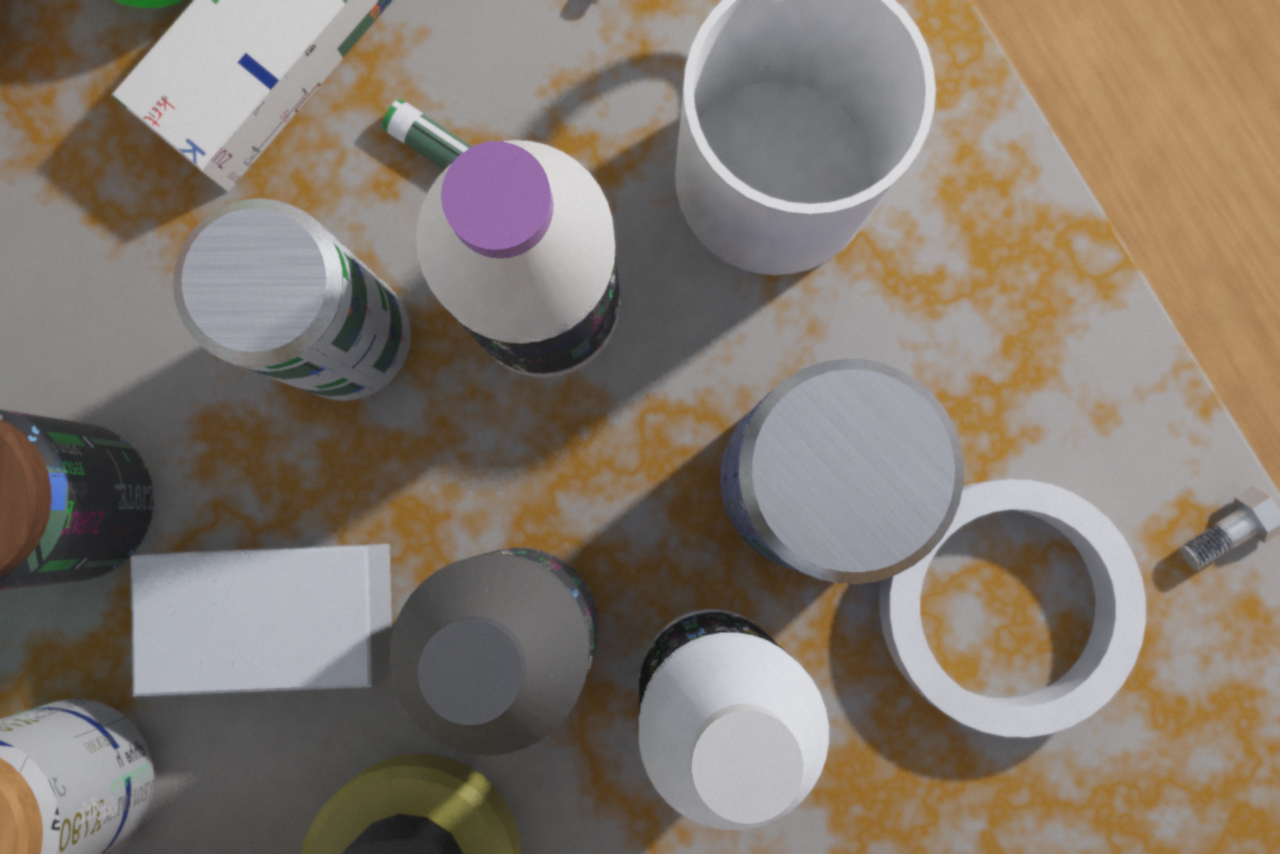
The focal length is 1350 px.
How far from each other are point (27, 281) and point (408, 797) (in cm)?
26.2

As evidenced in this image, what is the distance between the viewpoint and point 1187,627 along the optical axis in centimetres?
54.5

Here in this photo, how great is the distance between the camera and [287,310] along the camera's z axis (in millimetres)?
418

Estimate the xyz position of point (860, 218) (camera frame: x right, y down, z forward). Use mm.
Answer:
(78, -74, 480)

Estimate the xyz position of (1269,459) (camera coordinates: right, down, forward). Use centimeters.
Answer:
(59.7, 3.1, 128.1)

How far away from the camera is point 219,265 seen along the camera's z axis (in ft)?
1.376

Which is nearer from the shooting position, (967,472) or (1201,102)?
(967,472)

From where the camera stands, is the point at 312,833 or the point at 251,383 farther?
the point at 251,383

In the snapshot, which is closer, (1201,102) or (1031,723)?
(1031,723)

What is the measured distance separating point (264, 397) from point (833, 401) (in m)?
0.243

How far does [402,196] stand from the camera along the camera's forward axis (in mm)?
557

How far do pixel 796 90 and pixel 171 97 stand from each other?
24.8 cm

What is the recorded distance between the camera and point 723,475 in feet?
1.725

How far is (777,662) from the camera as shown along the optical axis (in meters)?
0.412

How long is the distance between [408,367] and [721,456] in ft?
0.436

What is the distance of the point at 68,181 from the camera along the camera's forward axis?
0.557 meters

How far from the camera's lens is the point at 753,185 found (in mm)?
553

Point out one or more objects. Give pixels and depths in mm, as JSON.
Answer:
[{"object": "bottle", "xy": [523, 255], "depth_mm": 389}, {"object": "block", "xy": [261, 619], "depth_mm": 500}]
